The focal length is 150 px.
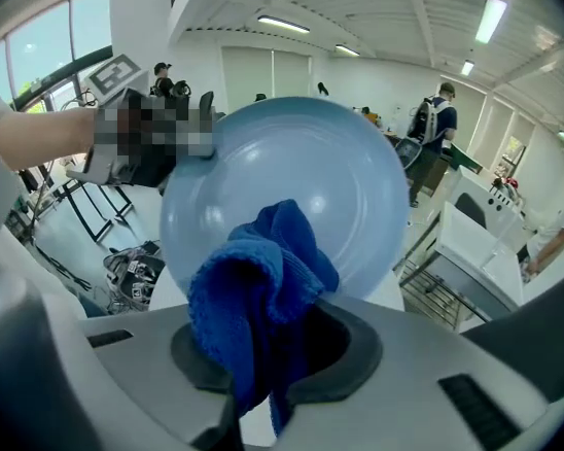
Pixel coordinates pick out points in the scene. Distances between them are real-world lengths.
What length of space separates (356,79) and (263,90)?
121.60 inches

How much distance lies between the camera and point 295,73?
360.1 cm

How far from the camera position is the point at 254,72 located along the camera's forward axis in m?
3.028

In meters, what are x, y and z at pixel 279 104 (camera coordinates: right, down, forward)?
(-0.003, -0.152, 0.162)

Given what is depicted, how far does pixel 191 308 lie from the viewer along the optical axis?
6.4cm

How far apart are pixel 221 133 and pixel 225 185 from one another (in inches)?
2.80

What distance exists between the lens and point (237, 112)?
163 millimetres

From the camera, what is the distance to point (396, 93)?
3.058m

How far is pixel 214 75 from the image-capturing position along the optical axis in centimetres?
252.3

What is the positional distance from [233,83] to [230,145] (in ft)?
15.122

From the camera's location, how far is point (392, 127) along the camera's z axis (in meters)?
3.728

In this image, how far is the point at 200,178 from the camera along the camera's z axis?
0.186m

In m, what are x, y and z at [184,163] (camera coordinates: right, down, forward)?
(-0.122, -0.076, 0.165)

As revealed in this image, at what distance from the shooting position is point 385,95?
331.5cm

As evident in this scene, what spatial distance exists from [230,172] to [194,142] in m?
0.063

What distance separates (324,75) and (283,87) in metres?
1.784

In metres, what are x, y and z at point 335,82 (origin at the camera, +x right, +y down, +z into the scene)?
(1.881, -4.883, 3.938)
